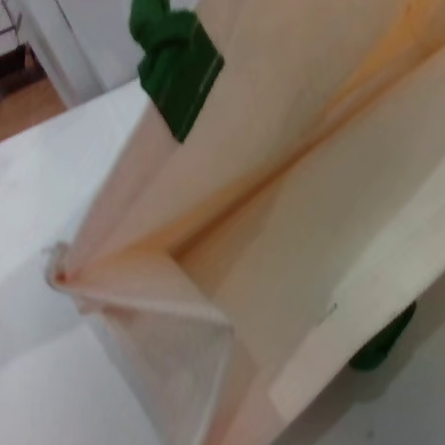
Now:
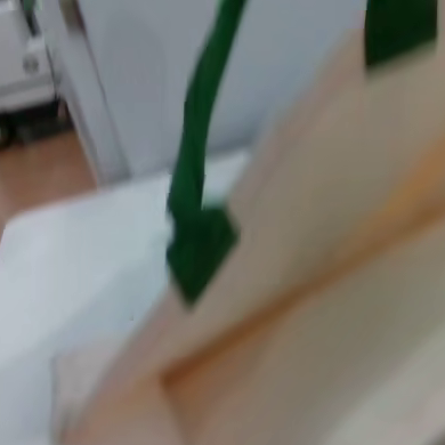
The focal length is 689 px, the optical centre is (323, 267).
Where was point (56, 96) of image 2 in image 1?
[19, 41]
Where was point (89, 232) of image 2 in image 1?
[69, 146]
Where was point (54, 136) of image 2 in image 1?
[25, 86]
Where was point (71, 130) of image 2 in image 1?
[41, 77]
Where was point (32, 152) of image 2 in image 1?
[6, 106]
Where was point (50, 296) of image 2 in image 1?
[40, 212]
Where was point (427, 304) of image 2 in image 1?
[440, 124]
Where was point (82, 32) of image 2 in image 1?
out of view
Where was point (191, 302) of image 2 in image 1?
[175, 132]
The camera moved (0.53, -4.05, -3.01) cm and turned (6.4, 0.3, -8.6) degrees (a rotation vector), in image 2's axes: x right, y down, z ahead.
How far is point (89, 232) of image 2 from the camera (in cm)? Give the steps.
In image 1: (69, 146)
Lens distortion: small
Corrected for the turn = (69, 146) rotated by (-6.4, -0.3, 8.6) degrees = (84, 188)
Parallax in y = 188 − 232 = -44 px
Pixels from centre = 188 − 267 = -79 px
Depth = (focal length × move down − pixels from centre × move ahead) ÷ parallax = (689 × (-4.05) − (-79) × (-3.01)) ÷ (-44) = (-2790.45 − 237.79) ÷ (-44) = -3028.24 ÷ (-44) = 68.8 cm
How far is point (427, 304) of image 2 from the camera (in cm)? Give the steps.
In image 1: (440, 124)
Lens distortion: small
Corrected for the turn = (440, 124) rotated by (-6.4, -0.3, 8.6) degrees = (449, 221)
Parallax in y = 221 − 304 = -83 px
Pixels from centre = 221 − 267 = -46 px
Depth = (focal length × move down − pixels from centre × move ahead) ÷ parallax = (689 × (-4.05) − (-46) × (-3.01)) ÷ (-83) = (-2790.45 − 138.46) ÷ (-83) = -2928.91 ÷ (-83) = 35.3 cm
